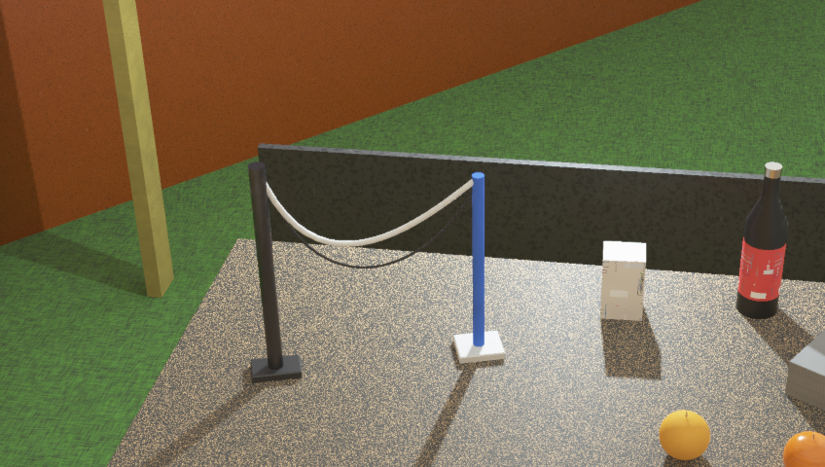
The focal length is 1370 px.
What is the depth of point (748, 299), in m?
2.52
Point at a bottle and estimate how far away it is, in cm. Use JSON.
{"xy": [763, 250], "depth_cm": 246.0}
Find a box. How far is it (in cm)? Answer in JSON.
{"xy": [623, 280], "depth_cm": 250.1}
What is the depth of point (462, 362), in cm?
243.8
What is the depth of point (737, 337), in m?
2.49
